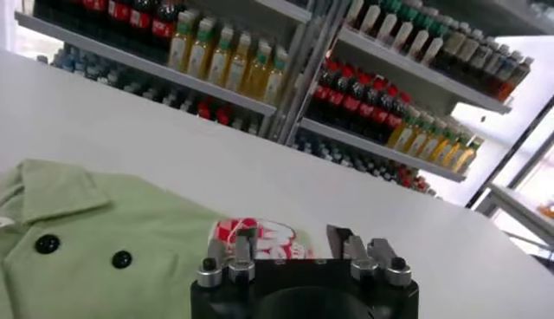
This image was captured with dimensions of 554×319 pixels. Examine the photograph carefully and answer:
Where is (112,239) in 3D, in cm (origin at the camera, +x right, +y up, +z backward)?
(-16.0, -7.4, -27.0)

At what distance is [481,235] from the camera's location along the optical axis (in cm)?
65.0

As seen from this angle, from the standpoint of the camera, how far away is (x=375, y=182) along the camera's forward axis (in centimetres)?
66.8

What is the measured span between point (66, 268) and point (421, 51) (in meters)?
1.290

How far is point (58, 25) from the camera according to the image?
92.0cm

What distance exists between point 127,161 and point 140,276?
0.184 m

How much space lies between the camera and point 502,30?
134.7 cm

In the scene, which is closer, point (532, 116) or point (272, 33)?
point (272, 33)

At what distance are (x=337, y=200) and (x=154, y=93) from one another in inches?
37.71

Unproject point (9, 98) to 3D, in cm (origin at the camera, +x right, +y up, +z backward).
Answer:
(-37.7, 8.8, -39.2)

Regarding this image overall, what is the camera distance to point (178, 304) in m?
0.245

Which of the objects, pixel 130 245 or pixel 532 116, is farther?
pixel 532 116

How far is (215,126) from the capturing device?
1.880 ft

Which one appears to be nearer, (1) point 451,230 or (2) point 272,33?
(1) point 451,230

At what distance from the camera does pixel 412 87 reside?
4.899 ft

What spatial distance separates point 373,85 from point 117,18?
96.5 cm

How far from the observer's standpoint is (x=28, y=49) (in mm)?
1407
